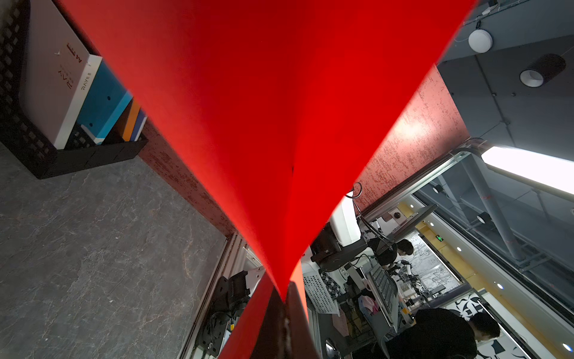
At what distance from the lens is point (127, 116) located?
53.2 centimetres

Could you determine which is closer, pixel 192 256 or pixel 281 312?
pixel 281 312

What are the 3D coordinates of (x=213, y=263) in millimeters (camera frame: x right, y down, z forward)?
(-244, 276, 694)

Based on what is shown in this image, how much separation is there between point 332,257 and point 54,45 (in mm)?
664

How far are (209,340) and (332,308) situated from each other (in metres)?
0.67

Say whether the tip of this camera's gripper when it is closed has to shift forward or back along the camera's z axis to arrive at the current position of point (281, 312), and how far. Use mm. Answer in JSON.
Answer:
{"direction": "back", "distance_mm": 21}

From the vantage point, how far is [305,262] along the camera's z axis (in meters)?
0.50

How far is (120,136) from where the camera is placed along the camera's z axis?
57.8cm

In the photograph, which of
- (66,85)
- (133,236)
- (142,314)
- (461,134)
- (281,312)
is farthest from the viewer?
(461,134)

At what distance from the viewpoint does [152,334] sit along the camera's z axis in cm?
44.0

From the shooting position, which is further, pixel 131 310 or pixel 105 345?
pixel 131 310

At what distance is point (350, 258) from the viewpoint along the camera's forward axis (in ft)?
1.58

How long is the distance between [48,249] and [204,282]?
0.36m

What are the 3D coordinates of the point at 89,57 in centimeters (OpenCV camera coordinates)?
(-32.7, -18.9, 33.7)

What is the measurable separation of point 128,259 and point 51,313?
150 millimetres

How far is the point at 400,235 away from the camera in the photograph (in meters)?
0.68

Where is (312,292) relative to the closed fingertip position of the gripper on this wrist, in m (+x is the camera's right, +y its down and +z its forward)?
(0.131, 0.463, 0.869)

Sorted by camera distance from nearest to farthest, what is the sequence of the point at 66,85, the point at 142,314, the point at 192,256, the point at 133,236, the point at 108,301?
the point at 66,85, the point at 108,301, the point at 142,314, the point at 133,236, the point at 192,256

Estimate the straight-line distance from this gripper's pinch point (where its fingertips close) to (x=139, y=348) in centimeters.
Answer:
51.3

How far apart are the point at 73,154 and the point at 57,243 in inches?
7.16

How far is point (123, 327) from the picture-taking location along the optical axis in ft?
1.35

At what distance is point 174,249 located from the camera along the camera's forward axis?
1.991 ft

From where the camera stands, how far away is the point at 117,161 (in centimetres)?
61.8

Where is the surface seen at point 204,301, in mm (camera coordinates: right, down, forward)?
(-234, 335, 585)

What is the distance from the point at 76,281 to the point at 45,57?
1.309ft

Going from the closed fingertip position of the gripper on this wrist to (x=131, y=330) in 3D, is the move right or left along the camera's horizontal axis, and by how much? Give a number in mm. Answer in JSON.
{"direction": "left", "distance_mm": 319}

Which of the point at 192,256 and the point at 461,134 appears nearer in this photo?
the point at 192,256
